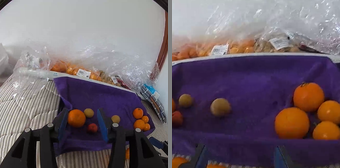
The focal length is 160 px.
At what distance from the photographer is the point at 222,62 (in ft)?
1.089

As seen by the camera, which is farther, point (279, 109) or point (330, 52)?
point (330, 52)

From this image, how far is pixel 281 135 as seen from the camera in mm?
172

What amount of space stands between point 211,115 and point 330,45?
0.879ft

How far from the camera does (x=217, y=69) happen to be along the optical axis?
0.331 metres

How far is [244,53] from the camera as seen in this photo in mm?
353

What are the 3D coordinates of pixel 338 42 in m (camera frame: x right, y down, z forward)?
(0.171, -0.090, 0.295)

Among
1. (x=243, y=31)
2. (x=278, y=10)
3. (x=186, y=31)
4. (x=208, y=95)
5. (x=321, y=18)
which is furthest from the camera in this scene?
(x=186, y=31)

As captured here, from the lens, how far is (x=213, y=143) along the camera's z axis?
0.505ft

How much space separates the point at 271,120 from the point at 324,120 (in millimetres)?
72

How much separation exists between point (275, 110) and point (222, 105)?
0.076m

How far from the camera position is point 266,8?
40.7 cm

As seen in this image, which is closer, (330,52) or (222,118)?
(222,118)

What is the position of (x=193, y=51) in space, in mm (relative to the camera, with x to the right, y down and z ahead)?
(-186, -103, 455)

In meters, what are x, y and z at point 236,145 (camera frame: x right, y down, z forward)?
(-0.019, 0.061, 0.150)

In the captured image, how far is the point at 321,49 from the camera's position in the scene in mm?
315

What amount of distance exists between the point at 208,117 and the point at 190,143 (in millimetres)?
70

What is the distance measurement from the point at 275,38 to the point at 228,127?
0.255 m

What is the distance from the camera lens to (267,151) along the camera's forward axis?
14.6 centimetres

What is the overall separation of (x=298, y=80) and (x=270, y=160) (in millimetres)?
162

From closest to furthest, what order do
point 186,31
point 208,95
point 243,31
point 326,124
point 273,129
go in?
point 326,124, point 273,129, point 208,95, point 243,31, point 186,31

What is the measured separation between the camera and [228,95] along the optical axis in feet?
0.885

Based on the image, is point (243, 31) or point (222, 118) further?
point (243, 31)
